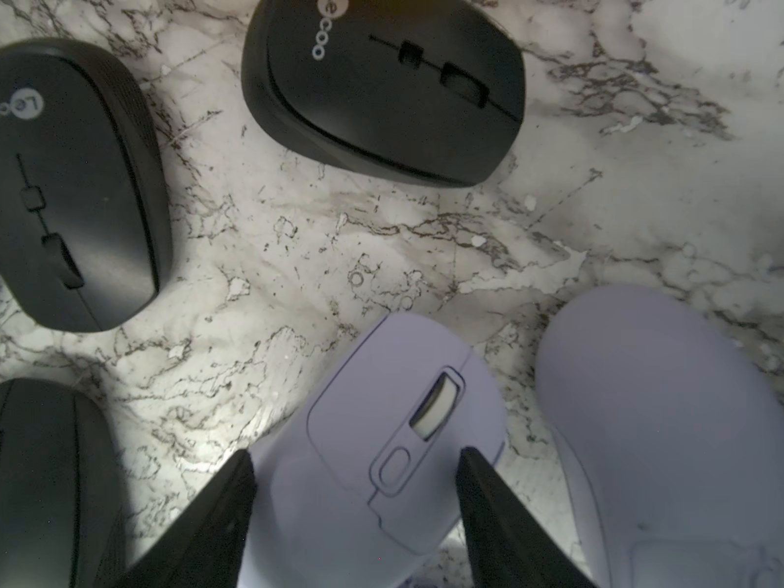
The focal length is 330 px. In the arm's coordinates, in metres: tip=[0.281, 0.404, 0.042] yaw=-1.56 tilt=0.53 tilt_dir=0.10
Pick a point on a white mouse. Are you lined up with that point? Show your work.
White mouse: pixel (355, 507)
Going straight down, the gripper lands at: (361, 475)
Offset right in the picture ≈ -0.001 m
Offset up in the picture ≈ -0.004 m
Picture right, in the arm's axes = (cos(yaw), sin(yaw)) = (cos(-1.56), sin(-1.56)) = (0.011, -1.000)
Picture up, in the arm's axes = (-sin(yaw), cos(yaw)) = (1.000, 0.011)
Move = offset right × picture right + offset up × picture up = -0.001 × (0.011, -1.000) + (-0.004) × (1.000, 0.011) = (-0.004, 0.001) m
Target = tip + move = (0.281, 0.404) + (-0.004, 0.001) = (0.277, 0.405) m
Distance to move = √((-0.004)² + 0.001²) = 0.004 m
Lined up (within 0.02 m)? 0.004 < 0.02, so yes
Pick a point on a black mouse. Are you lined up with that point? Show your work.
Black mouse: pixel (384, 86)
Going straight down, the gripper lands at: (361, 475)
Offset right in the picture ≈ 0.006 m
Offset up in the picture ≈ 0.105 m
Picture right, in the arm's axes = (cos(yaw), sin(yaw)) = (cos(-1.56), sin(-1.56)) = (0.011, -1.000)
Picture up, in the arm's axes = (-sin(yaw), cos(yaw)) = (1.000, 0.011)
Move = offset right × picture right + offset up × picture up = 0.006 × (0.011, -1.000) + 0.105 × (1.000, 0.011) = (0.105, -0.005) m
Target = tip + move = (0.281, 0.404) + (0.105, -0.005) = (0.386, 0.399) m
Distance to move = √(0.105² + (-0.005)²) = 0.105 m
Lined up (within 0.02 m)? 0.105 ≥ 0.02, so no
